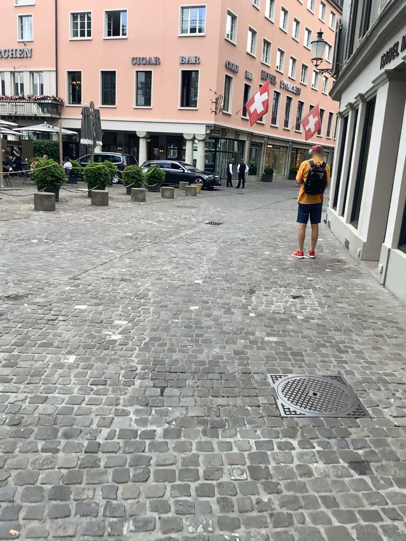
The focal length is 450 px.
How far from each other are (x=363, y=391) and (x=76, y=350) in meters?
2.00

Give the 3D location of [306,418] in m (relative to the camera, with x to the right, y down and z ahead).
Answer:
(0.59, 0.87, 2.53)

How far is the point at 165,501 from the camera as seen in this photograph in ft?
6.12

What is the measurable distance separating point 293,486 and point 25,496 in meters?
1.14

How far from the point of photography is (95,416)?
2.48m

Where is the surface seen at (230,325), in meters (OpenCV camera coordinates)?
(0.25, 0.53, 3.91)

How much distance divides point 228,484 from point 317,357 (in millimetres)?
1573

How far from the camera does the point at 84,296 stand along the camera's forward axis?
14.6 ft

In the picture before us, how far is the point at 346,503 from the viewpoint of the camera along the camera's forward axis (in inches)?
74.3

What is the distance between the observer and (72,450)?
2.18m

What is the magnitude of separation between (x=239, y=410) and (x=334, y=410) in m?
0.56

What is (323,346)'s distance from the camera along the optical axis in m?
3.53

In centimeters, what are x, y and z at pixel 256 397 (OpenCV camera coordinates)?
(33, 81, 274)

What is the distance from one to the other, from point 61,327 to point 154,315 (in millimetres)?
827

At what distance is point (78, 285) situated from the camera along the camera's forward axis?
4.72 m

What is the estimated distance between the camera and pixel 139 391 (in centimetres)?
277

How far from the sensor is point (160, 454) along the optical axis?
2.18 metres

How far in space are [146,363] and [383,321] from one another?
229cm
